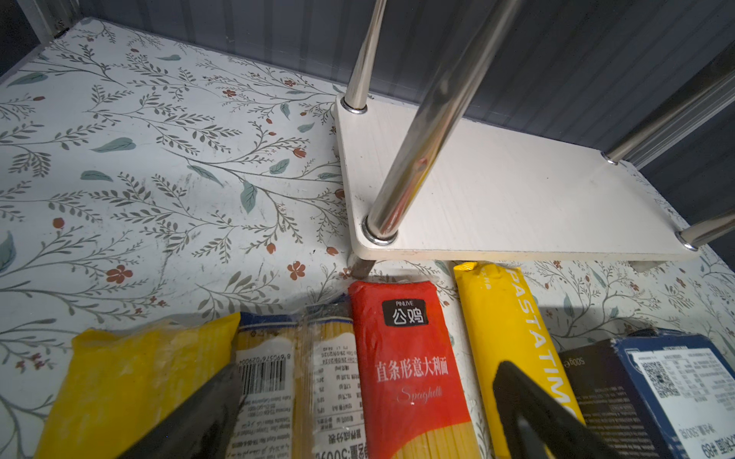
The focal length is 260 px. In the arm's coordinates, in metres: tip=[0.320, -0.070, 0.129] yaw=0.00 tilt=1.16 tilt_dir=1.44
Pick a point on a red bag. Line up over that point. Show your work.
Red bag: pixel (414, 402)
Going straight down, the gripper lands at: (326, 408)
Gap right in the image: about 0.060 m
Gap up in the image: about 0.004 m
Image right, in the arm's axes = (cos(yaw), sin(yaw)) = (cos(0.00), sin(0.00)) = (1.000, 0.000)
Image up, in the arm's axes = (-sin(yaw), cos(yaw)) = (0.000, 1.000)
Move = gap right * image right + gap up * image up = 0.060 * (1.000, 0.000) + 0.004 * (0.000, 1.000) = (0.060, 0.004) m
Goal = tip + move = (0.320, -0.070) + (0.060, 0.004) = (0.380, -0.066) m
Length of the move = sqrt(0.060^2 + 0.004^2) = 0.060 m
Already lined up (within 0.02 m)? 0.060 >= 0.02, so no
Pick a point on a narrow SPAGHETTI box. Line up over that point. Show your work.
Narrow SPAGHETTI box: pixel (652, 383)
Going straight down, the gripper lands at: (326, 408)
Gap right in the image: about 0.231 m
Gap up in the image: about 0.014 m
Image right, in the arm's axes = (cos(yaw), sin(yaw)) = (cos(0.00), sin(0.00)) = (1.000, 0.000)
Image up, in the arm's axes = (-sin(yaw), cos(yaw)) = (0.000, 1.000)
Move = gap right * image right + gap up * image up = 0.231 * (1.000, 0.000) + 0.014 * (0.000, 1.000) = (0.231, 0.014) m
Goal = tip + move = (0.320, -0.070) + (0.231, 0.014) = (0.551, -0.056) m
Length of the move = sqrt(0.231^2 + 0.014^2) = 0.231 m
Already lined up (within 0.02 m)? 0.231 >= 0.02, so no
